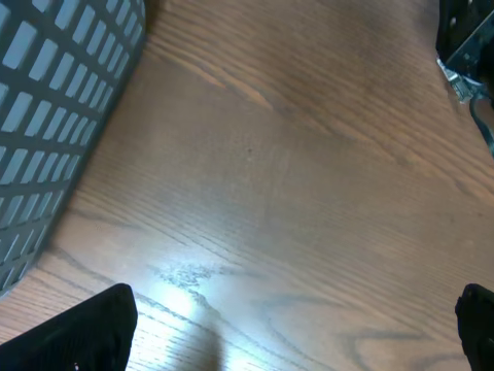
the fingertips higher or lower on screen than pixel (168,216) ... lower
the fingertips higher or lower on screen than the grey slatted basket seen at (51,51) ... lower
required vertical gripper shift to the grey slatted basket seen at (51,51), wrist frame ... 5.7 cm up
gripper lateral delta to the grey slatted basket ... 15.5 cm left
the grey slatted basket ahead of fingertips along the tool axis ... 15.9 cm
